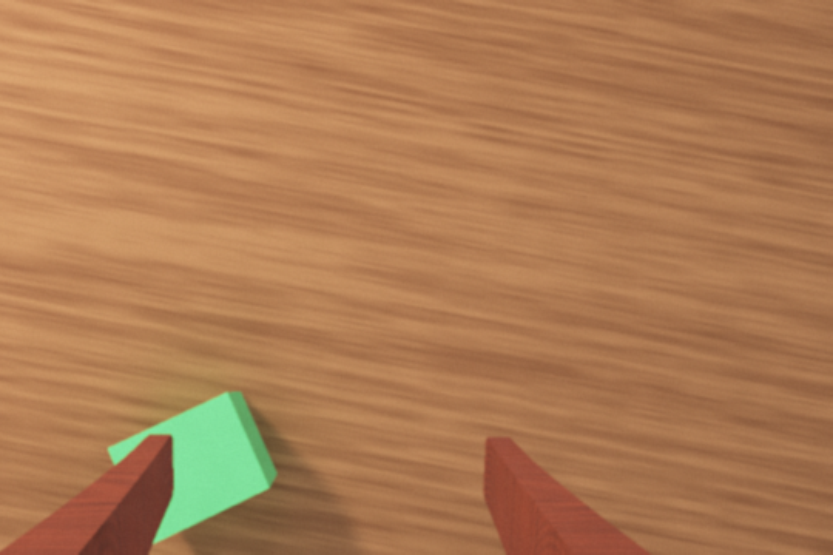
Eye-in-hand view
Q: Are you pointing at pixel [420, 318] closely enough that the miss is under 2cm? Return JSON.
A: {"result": false}
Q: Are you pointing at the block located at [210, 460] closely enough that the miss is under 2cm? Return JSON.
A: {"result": false}
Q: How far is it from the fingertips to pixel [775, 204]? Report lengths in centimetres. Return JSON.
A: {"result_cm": 23}
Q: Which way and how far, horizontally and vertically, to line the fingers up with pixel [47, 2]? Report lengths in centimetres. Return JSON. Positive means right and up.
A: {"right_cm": -12, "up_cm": 13}
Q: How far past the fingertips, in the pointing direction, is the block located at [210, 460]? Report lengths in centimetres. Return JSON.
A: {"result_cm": 7}
